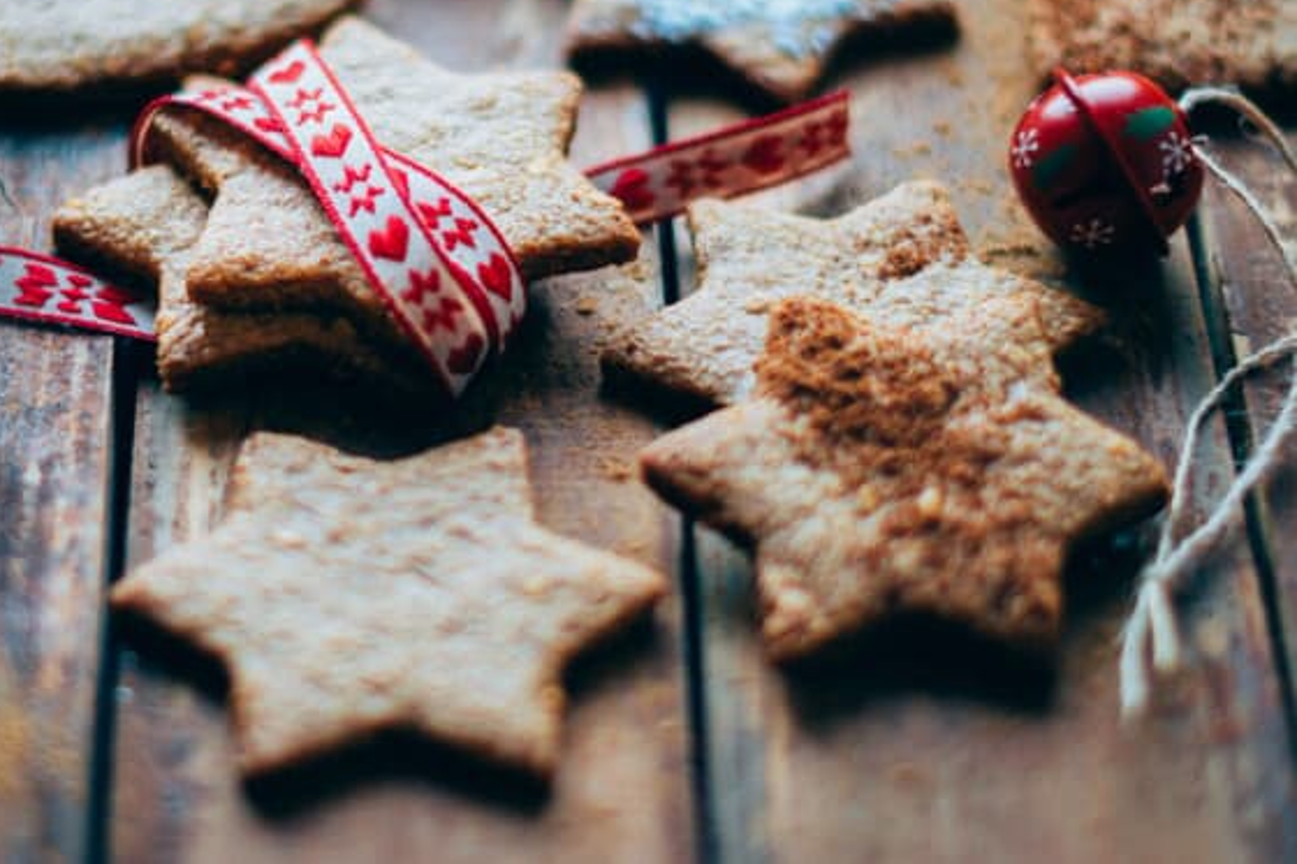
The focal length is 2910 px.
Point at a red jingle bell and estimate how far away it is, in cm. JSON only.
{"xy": [1105, 163], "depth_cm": 39.0}
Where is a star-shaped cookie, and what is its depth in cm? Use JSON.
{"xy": [390, 601], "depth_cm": 36.2}
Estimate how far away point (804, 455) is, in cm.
37.0
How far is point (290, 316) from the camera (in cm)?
38.8
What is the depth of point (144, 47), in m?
0.433
